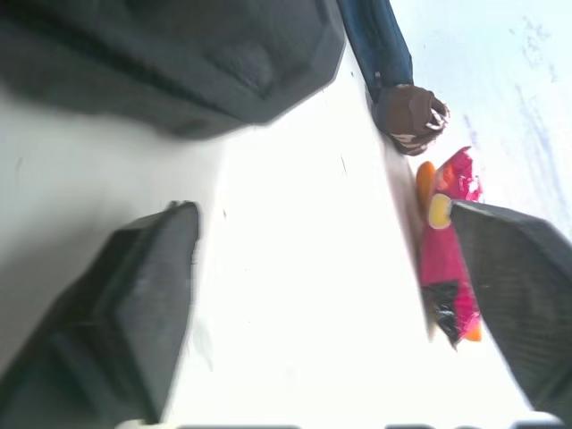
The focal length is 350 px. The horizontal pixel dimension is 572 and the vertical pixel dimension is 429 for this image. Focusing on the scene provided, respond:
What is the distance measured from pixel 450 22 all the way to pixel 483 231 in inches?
27.08

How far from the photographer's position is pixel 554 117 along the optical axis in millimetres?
578

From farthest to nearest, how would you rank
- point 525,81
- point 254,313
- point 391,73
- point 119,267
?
1. point 525,81
2. point 391,73
3. point 254,313
4. point 119,267

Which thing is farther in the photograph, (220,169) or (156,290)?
(220,169)

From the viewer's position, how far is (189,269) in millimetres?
90

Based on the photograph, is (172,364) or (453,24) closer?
(172,364)

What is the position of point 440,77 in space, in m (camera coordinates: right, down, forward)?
(0.276, -0.250, 0.626)

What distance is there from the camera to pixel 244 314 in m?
0.127

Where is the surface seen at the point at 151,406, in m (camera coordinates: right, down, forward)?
(-0.026, 0.036, 0.066)

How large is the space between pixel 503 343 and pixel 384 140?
14.22 inches

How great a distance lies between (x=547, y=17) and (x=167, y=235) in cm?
76.3

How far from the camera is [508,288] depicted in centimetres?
7.5

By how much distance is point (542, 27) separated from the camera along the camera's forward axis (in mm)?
583

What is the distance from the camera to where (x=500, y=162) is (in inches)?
23.75

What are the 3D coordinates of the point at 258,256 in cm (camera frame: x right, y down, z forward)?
(-1.1, 1.7, 14.2)

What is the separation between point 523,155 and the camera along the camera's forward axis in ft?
1.943

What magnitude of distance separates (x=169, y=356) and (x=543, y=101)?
0.721 metres

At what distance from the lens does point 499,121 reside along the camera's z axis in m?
0.603

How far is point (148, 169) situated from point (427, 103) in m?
0.355

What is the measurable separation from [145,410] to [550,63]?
2.477 feet

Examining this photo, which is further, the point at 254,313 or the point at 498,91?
the point at 498,91

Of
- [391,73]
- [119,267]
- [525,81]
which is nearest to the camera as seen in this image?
[119,267]

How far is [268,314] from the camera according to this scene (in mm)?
139
